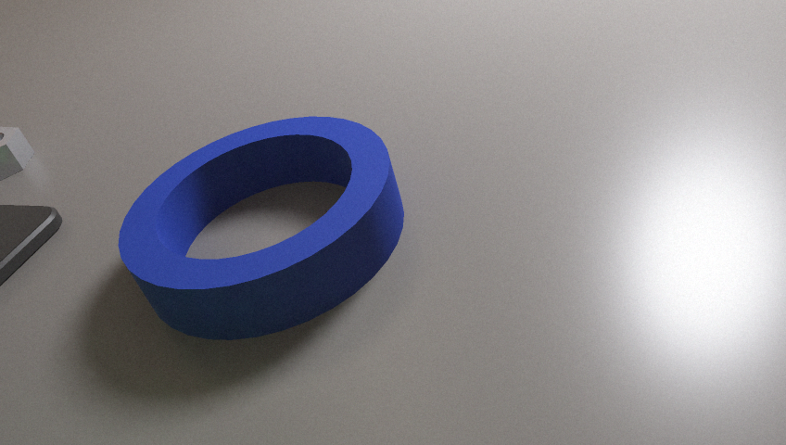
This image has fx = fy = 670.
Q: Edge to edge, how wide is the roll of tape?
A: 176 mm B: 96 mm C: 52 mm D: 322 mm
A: B
